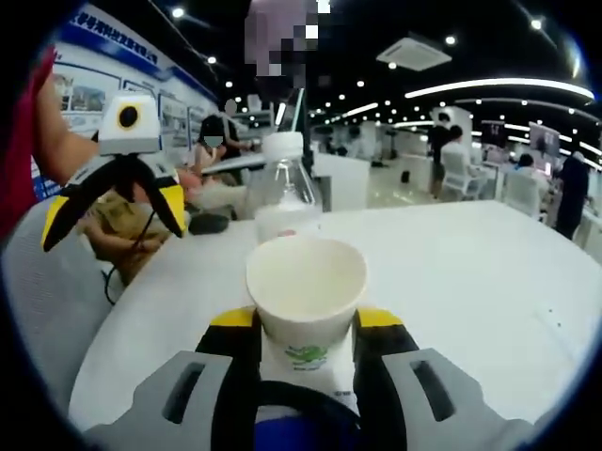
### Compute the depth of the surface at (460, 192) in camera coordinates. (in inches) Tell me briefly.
Depth: 79.0 inches.

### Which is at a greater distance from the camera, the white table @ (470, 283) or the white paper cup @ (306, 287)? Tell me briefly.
The white table is farther.

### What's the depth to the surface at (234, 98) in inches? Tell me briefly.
It's roughly 155.2 inches from the lens.

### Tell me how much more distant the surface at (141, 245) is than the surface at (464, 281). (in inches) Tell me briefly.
The surface at (141, 245) sits 16.3 inches further back.

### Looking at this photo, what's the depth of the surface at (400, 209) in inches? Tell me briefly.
The camera is 19.9 inches from the surface at (400, 209).

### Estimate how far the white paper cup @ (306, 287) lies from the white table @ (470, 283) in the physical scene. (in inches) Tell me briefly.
Estimated: 10.6 inches.

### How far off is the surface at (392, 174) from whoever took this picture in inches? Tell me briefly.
It's about 173.3 inches away.

